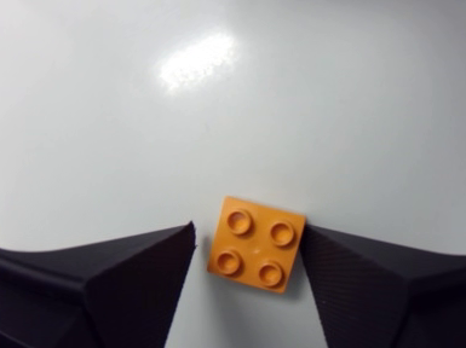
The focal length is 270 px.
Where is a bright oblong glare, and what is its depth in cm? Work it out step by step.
Pixel: (195, 61)
Opposite edges: (161, 80), (233, 44)
Size in pixels = √((233 − 161)² + (80 − 44)²) = 80 px
True size ≈ 4.1 cm
Depth = focal length × true size ÷ size in pixels = 270 × 4.1 ÷ 80 = 13.8 cm
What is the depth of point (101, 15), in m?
0.149
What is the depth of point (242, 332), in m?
0.111
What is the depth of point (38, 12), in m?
0.166
